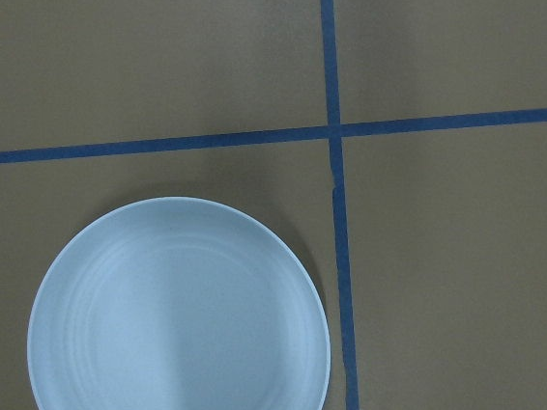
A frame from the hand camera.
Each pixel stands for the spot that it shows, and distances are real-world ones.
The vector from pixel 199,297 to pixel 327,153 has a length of 6.0 inches.
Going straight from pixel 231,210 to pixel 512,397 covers 10.1 inches.
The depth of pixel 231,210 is 13.2 inches.
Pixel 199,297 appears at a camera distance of 14.1 inches.
